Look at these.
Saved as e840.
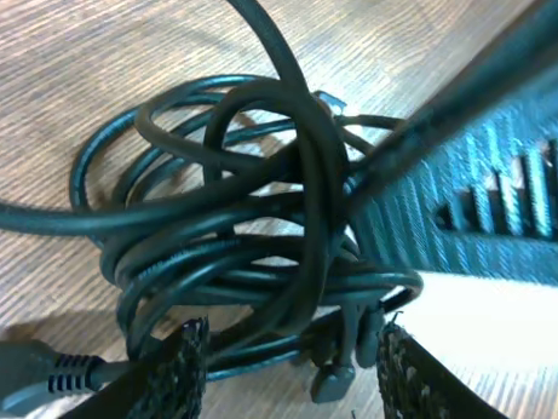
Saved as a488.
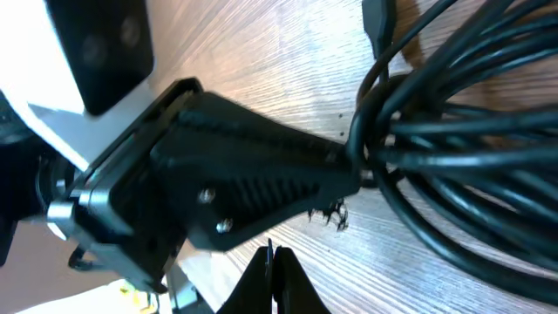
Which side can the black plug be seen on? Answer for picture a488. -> right
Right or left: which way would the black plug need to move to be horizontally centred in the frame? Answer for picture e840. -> right
